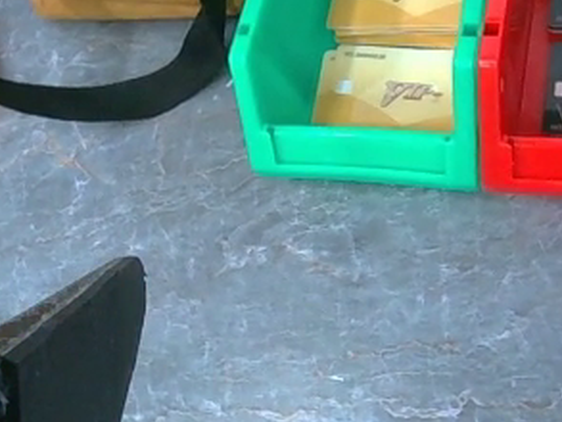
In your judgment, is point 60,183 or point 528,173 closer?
point 528,173

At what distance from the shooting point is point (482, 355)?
1.166 feet

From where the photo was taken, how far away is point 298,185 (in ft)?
1.387

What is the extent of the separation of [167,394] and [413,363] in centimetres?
13.4

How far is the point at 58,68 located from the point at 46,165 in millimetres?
72

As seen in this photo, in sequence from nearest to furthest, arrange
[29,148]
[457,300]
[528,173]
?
[528,173] < [457,300] < [29,148]

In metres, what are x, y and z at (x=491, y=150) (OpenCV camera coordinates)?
(0.097, -0.028, 0.338)

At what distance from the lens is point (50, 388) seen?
11.1 cm

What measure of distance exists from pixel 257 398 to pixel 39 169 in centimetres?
21.4

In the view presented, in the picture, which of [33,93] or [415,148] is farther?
[33,93]

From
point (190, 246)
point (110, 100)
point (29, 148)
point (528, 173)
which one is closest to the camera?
point (528, 173)

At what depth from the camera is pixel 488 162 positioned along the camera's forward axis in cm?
34.2

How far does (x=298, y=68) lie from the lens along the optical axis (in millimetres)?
411

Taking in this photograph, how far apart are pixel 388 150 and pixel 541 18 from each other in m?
0.118

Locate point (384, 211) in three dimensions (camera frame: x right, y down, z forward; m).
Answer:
(0.056, 0.000, 0.398)

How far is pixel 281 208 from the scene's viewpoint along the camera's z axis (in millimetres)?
422

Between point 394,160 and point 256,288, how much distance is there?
0.106 metres

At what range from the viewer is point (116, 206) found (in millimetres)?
464

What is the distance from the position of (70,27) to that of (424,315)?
320mm

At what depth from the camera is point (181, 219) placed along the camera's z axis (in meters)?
0.444

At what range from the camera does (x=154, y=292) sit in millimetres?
434

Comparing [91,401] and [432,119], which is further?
[432,119]

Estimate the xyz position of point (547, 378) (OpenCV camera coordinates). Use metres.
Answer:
(0.124, 0.078, 0.341)
